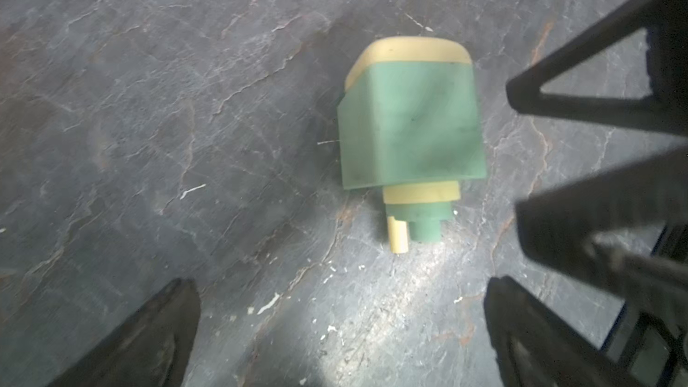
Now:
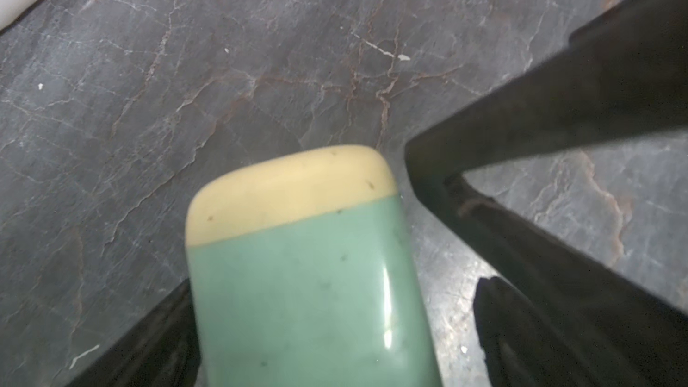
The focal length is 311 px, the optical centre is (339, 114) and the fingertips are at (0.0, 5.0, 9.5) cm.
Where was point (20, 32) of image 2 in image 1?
out of view
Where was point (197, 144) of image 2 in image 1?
[287, 57]
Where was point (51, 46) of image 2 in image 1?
out of view
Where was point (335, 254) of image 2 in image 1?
[448, 80]
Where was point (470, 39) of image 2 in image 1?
[469, 26]
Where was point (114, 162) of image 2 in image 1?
[222, 57]
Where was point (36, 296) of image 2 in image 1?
[154, 143]
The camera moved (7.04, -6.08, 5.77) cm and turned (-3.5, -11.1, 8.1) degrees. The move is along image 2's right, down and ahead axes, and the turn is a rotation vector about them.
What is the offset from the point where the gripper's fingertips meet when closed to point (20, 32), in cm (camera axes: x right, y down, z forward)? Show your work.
Match in image 1: out of view, so can't triangulate
Depth ≈ 16.7 cm
Right of the camera ≈ -17.2 cm
Down from the camera ≈ -4.2 cm
Offset = (right, down, depth) - fingertips = (-17.2, -4.2, 16.7) - (0.0, 5.0, 9.5) = (-17.2, -9.2, 7.2) cm
Would closing now pinch that exact spot? no
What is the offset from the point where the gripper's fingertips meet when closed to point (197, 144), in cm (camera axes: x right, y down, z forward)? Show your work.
Match in image 1: (287, 57)
Lens distortion: small
Corrected for the turn = (287, 57) rotated by (3.5, 11.1, -8.1) degrees = (338, 42)
Disparity in x = 338 - 197 = 141 px
Pixels from centre = 338 - 339 = -1 px
Depth = (focal length × move right - pixels from centre × move ahead) / disparity = (311 × 7.04 - (-1) × 5.77) / 141 = (2189.44 - (-5.77)) / 141 = 2195.21 / 141 = 15.6 cm
Right of the camera = (x - centre x) × depth / focal length = (197 - 339) × 15.6 / 311 = -7.1 cm
Down from the camera = (y - centre y) × depth / focal length = (144 - 114) × 15.6 / 311 = 1.5 cm
Offset = (right, down, depth) - fingertips = (-7.1, 1.5, 15.6) - (0.0, 5.0, 9.5) = (-7.1, -3.5, 6.1) cm
Would closing now pinch that exact spot? no
